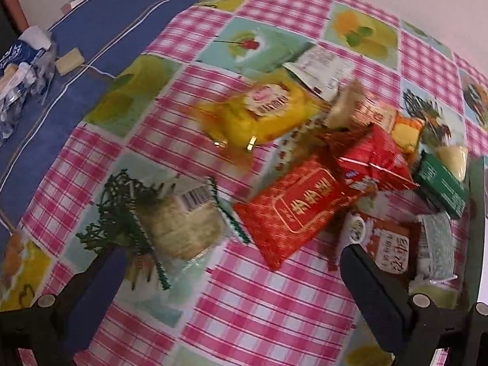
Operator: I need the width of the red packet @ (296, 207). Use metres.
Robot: In reality, the red packet @ (296, 207) is 0.052 metres wide.
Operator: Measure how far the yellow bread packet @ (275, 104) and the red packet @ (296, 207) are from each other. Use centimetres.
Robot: The actual distance between the yellow bread packet @ (275, 104) and the red packet @ (296, 207) is close to 8.3 centimetres.
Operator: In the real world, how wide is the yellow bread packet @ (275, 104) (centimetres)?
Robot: The physical width of the yellow bread packet @ (275, 104) comes out to 4.5 centimetres.
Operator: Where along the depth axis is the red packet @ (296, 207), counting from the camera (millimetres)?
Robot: Looking through the camera, the red packet @ (296, 207) is about 195 millimetres away.
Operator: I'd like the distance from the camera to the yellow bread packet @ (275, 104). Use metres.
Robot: The depth of the yellow bread packet @ (275, 104) is 0.200 metres.
